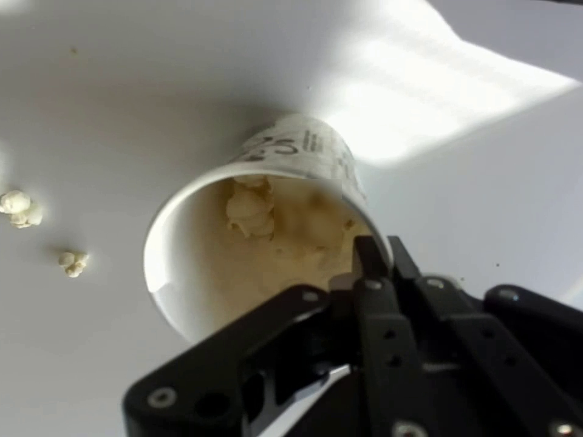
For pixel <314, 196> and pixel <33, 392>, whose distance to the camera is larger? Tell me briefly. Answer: Pixel <33, 392>, it's more distant.
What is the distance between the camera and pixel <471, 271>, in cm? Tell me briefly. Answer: It's about 28.9 cm away.
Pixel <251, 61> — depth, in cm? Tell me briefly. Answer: Looks like 22.8 cm.
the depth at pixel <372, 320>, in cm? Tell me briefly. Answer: Around 10.3 cm.
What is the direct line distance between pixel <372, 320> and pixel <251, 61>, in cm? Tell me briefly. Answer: That's roughly 16.8 cm.
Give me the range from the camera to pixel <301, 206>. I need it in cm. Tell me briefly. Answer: About 22.0 cm from the camera.
